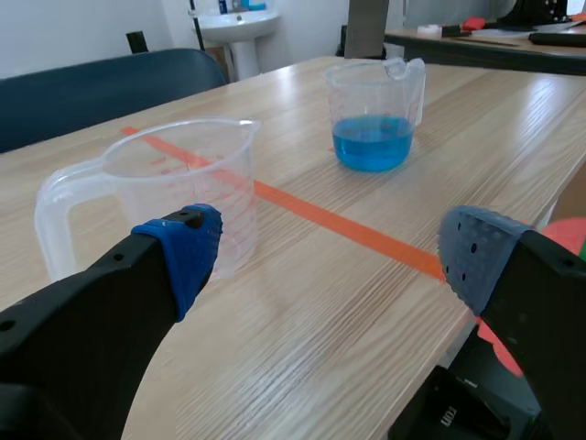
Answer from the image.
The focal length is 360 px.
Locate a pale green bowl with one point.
I can't tell, because I don't see any pale green bowl.
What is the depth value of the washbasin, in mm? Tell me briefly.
Somewhere near 1889 mm.
